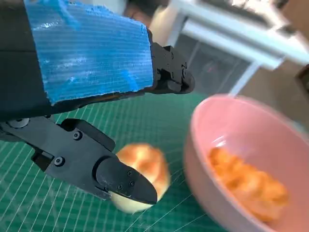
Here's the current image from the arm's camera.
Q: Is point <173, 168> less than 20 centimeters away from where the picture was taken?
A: nope
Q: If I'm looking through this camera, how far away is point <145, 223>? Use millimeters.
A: ~213 millimeters
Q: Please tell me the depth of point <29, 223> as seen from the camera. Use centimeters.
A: ~18.0 centimeters
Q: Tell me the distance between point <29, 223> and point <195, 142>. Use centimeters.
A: ~18.0 centimeters
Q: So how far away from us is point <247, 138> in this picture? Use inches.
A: ~11.8 inches
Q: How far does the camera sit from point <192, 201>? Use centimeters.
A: ~25.1 centimeters
